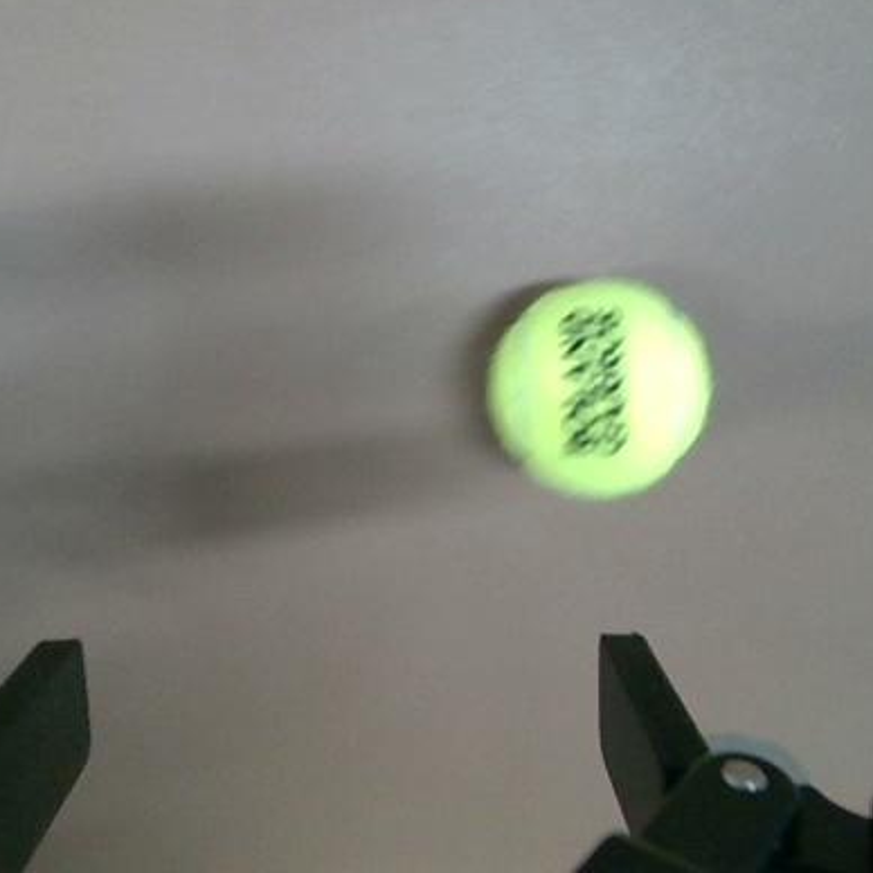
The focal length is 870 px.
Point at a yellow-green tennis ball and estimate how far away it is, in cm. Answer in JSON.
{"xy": [599, 383], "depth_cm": 25.8}
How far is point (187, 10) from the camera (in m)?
0.292
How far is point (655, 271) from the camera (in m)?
0.312
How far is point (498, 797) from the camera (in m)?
0.346
